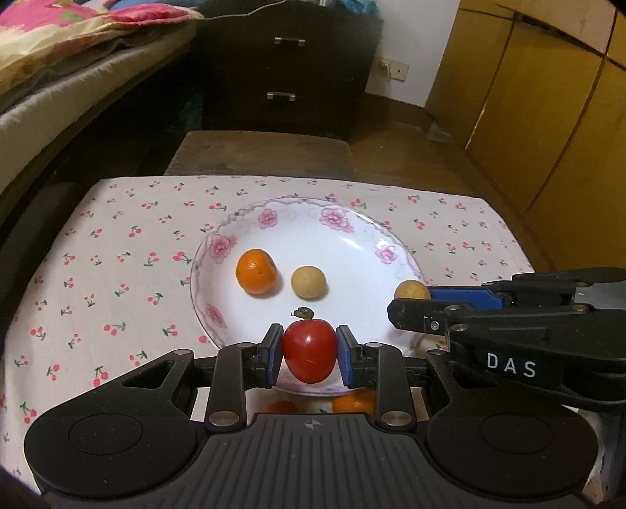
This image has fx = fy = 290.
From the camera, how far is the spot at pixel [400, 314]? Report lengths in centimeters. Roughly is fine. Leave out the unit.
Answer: 16
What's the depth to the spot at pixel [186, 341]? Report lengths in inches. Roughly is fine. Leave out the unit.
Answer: 8
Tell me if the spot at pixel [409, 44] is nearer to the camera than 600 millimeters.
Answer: Nope.
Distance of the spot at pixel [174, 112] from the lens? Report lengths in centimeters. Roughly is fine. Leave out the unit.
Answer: 63
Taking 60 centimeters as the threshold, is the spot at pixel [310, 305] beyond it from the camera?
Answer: Nope.
